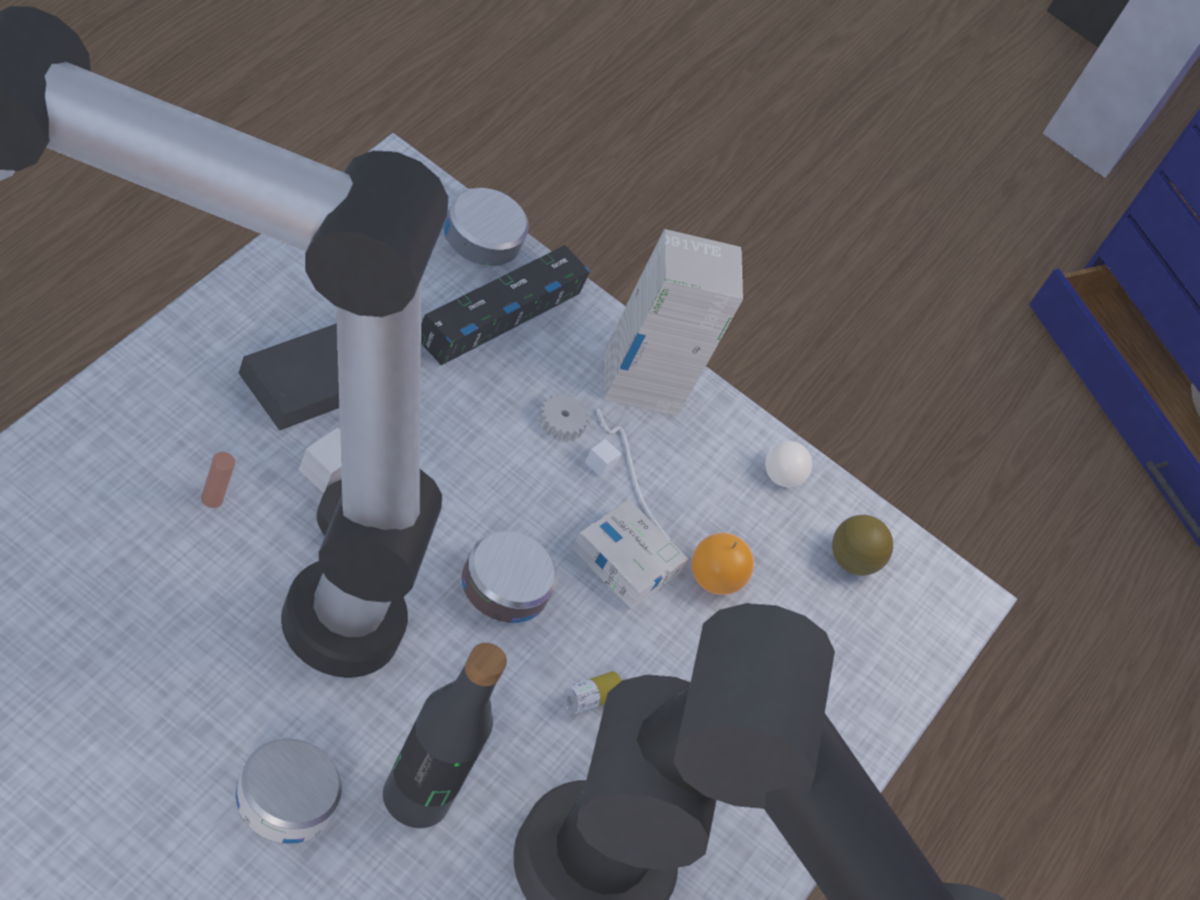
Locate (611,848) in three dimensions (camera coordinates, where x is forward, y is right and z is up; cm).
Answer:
(181.8, 0.9, -32.1)

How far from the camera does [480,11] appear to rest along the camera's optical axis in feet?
12.042

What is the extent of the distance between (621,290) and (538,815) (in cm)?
156.1

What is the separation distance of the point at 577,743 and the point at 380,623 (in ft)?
0.685

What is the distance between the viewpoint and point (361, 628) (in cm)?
197.5

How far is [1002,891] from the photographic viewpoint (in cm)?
295.5

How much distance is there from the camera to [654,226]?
3498 millimetres

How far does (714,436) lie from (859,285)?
4.306 ft

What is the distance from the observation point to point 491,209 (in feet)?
7.716

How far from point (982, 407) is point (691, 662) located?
147.3 cm

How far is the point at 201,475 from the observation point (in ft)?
6.823

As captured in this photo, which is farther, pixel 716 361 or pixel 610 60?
pixel 610 60

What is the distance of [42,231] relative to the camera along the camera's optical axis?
3.112 metres

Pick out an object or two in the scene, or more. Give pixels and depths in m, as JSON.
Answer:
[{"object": "ball", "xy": [788, 464], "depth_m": 2.261}]

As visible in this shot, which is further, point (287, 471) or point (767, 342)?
point (767, 342)

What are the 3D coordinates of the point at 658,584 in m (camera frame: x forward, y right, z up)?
(2.150, 0.056, -0.128)

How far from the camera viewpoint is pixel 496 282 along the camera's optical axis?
2287mm

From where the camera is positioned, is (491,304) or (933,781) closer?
(491,304)
